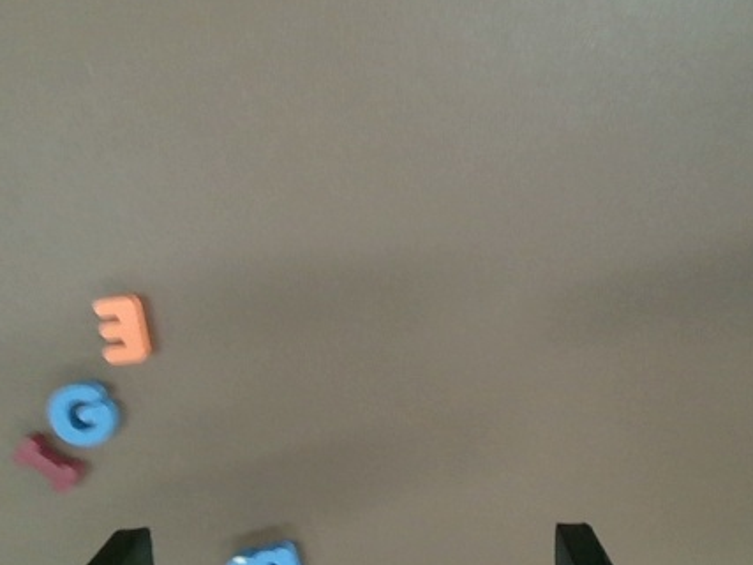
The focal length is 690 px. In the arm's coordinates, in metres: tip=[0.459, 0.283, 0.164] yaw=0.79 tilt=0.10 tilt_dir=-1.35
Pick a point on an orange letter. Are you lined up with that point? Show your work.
Orange letter: pixel (126, 334)
Where the gripper would land: (393, 340)
Offset right in the picture ≈ -0.128 m
Offset up in the picture ≈ 0.006 m
Picture right, in the arm's axes = (cos(yaw), sin(yaw)) = (cos(0.79), sin(0.79)) = (0.704, 0.710)
Picture up, in the arm's axes = (-sin(yaw), cos(yaw)) = (-0.710, 0.704)
Move = offset right · picture right + offset up · picture up = -0.128 · (0.704, 0.710) + 0.006 · (-0.710, 0.704) = (-0.094, -0.087) m
Target = tip + move = (0.459, 0.283) + (-0.094, -0.087) = (0.365, 0.196) m
Distance to move = √((-0.094)² + (-0.087)²) = 0.128 m
Lined up (within 0.02 m)? 0.128 ≥ 0.02, so no
